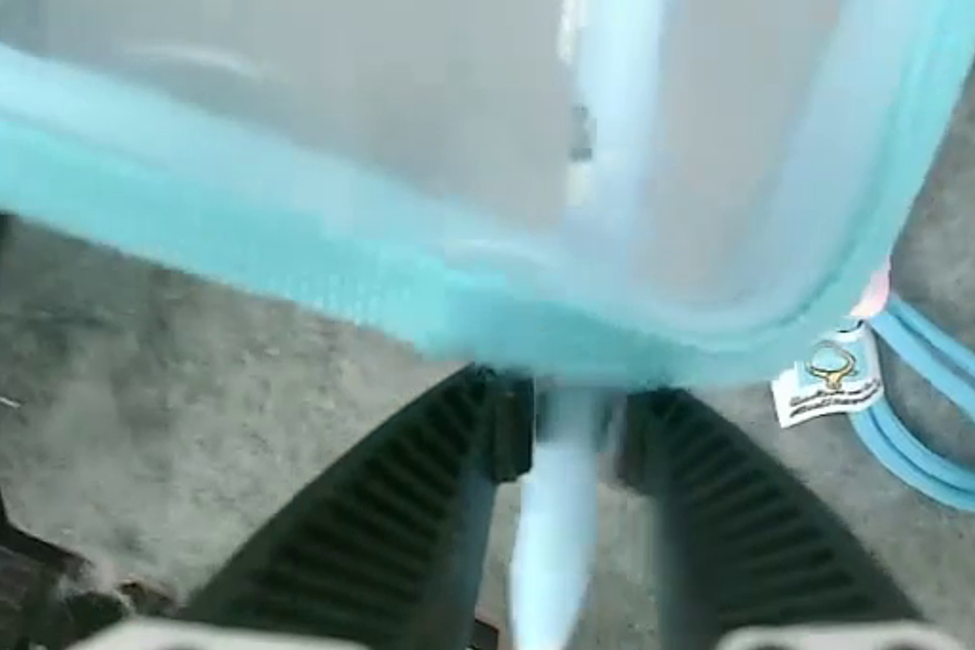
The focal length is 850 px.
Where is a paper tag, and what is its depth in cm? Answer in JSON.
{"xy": [839, 381], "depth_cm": 22.7}
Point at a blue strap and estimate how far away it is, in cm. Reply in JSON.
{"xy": [962, 377], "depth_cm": 22.7}
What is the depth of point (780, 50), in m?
0.180
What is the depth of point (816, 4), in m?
0.178
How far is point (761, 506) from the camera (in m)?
0.099
